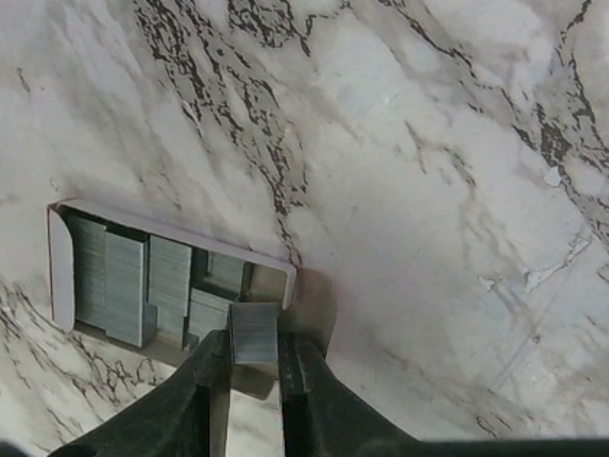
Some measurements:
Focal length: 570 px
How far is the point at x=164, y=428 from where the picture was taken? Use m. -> Maybe 0.081 m.
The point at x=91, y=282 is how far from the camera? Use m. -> Estimated at 0.165 m.
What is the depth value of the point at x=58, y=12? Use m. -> It's about 0.139 m away.
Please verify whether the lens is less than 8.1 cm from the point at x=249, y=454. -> No
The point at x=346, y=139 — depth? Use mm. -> 128 mm or so.
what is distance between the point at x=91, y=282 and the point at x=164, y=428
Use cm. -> About 9.5 cm apart.
